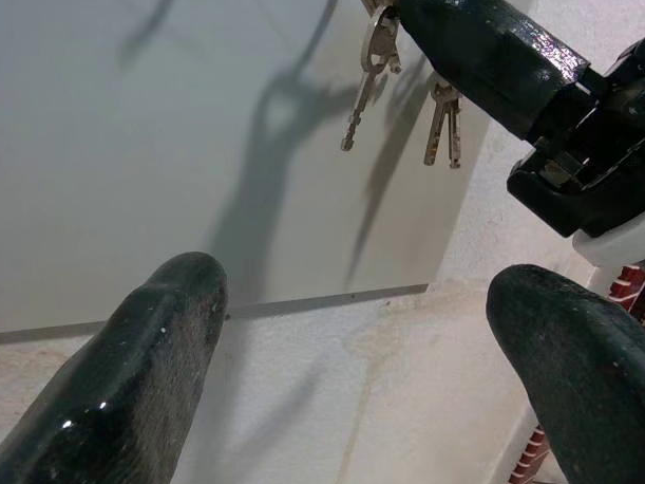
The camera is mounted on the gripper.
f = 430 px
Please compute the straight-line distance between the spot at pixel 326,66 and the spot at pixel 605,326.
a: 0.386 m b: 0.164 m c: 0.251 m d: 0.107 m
b: 0.164 m
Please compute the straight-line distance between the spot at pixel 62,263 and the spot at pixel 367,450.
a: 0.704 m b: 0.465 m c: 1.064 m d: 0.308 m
d: 0.308 m
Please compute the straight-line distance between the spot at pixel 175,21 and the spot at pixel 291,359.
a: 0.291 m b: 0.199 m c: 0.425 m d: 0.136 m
b: 0.199 m
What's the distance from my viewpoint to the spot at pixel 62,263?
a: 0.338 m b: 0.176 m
b: 0.176 m
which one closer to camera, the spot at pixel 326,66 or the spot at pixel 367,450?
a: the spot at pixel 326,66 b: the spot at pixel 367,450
a: the spot at pixel 326,66
